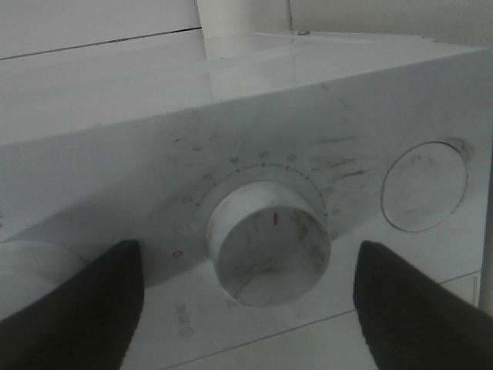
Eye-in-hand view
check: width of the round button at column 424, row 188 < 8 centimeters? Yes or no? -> yes
